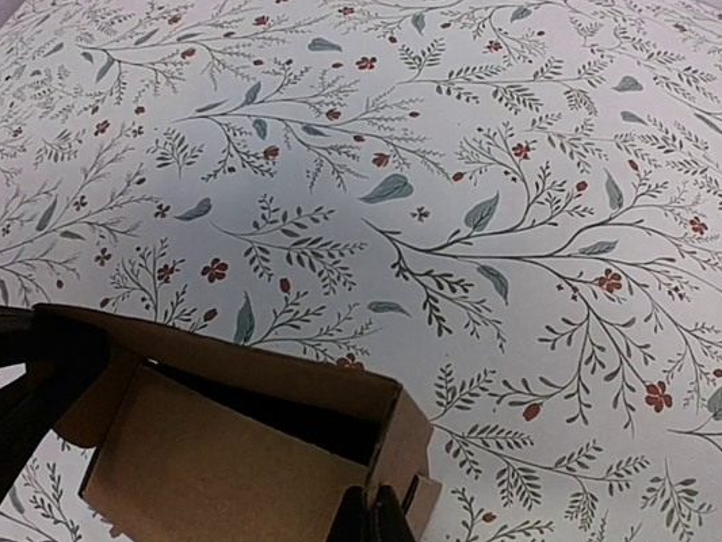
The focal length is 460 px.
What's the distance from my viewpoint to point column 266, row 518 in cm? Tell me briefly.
Maybe 12.1 cm.

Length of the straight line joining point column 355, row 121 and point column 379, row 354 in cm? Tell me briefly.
My estimate is 16.8 cm.

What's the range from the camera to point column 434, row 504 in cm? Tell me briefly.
Around 20.5 cm.

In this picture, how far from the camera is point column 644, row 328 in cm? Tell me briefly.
Approximately 23.8 cm.

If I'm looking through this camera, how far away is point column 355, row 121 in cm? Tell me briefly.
Depth: 31.9 cm.

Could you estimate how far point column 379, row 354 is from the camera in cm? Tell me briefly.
25.0 cm or so.

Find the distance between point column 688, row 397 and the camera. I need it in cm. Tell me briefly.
Around 21.8 cm.

